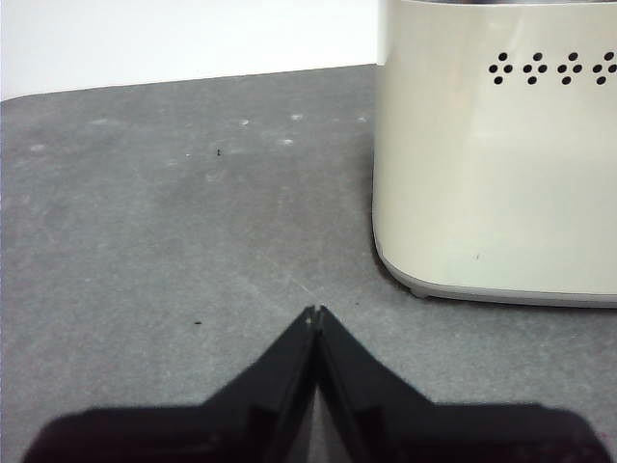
I'd like the distance from the camera to the point at (x=298, y=411).
A) 18 cm B) 9 cm C) 5 cm
B) 9 cm
Given the point at (x=251, y=228) and the point at (x=44, y=437), return the one closer to the camera.
A) the point at (x=44, y=437) B) the point at (x=251, y=228)
A) the point at (x=44, y=437)
At what distance from the camera does the point at (x=432, y=23) appear?
A) 137 cm B) 18 cm C) 70 cm D) 36 cm
B) 18 cm
For this image, determine the depth of the point at (x=120, y=117).
A) 278 cm B) 58 cm C) 127 cm D) 607 cm
B) 58 cm
